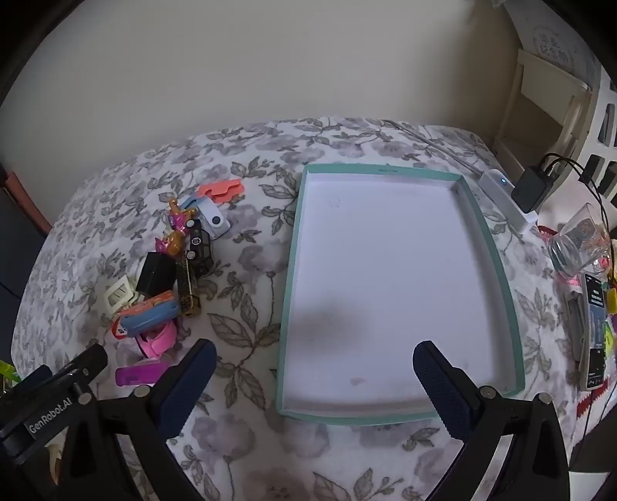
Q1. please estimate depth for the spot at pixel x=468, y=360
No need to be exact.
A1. 18 cm

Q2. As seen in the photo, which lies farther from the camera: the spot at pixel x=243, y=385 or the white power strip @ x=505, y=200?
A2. the white power strip @ x=505, y=200

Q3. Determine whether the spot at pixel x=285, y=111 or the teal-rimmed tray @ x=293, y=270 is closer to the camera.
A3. the teal-rimmed tray @ x=293, y=270

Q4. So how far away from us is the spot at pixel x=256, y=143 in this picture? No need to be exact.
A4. 39 cm

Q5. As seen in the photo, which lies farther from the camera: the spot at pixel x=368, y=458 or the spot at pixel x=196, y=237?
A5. the spot at pixel x=196, y=237

